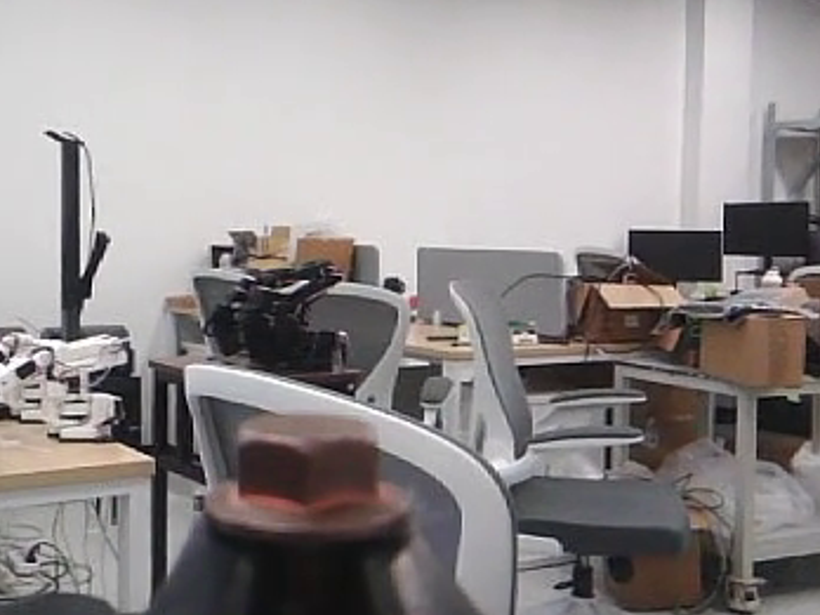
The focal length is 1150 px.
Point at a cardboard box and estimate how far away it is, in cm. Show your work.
Pixel: (755, 352)
Edges: (752, 316), (752, 387)
Apparent span = 387 - 316 = 71 px
Physical span ≈ 20.9 cm
Distance from the camera = focal length * physical span / apparent span = 1150 * 20.9 / 71 = 338.5 cm
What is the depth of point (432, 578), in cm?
9.9
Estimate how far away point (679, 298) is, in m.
3.816
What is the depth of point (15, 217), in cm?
484.3
